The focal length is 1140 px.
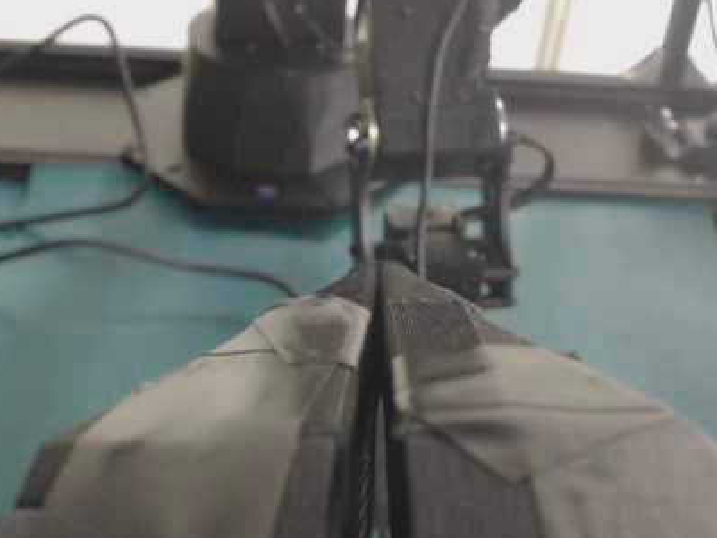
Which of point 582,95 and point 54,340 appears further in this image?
point 582,95

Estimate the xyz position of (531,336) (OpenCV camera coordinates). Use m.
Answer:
(0.101, 0.039, 0.659)

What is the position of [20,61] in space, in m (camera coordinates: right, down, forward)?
(-0.262, -0.161, 0.887)

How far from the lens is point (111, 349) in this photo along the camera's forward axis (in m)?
0.623

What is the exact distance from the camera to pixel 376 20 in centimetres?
49.6

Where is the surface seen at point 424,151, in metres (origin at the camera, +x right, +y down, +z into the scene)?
(0.029, -0.052, 0.505)

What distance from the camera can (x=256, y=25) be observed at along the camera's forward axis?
28.37 inches

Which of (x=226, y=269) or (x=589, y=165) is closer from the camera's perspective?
(x=226, y=269)

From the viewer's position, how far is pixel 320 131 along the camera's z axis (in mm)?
743

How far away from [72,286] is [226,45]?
0.603 ft

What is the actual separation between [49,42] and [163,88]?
0.121 meters

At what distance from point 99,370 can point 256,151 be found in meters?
0.199

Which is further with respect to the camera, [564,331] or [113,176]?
[113,176]

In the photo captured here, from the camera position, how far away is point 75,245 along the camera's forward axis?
2.297 feet

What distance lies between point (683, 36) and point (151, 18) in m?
0.714

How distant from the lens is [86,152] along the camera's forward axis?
784 mm

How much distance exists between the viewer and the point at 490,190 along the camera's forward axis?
0.543m

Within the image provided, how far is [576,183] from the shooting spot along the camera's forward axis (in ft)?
2.622

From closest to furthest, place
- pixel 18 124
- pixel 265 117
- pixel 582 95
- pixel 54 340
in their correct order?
pixel 54 340 → pixel 265 117 → pixel 18 124 → pixel 582 95

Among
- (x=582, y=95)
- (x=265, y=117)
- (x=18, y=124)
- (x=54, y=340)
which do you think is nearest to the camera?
(x=54, y=340)

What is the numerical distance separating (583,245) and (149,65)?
375 mm

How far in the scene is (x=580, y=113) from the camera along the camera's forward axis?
90.4 cm

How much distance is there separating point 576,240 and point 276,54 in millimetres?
231
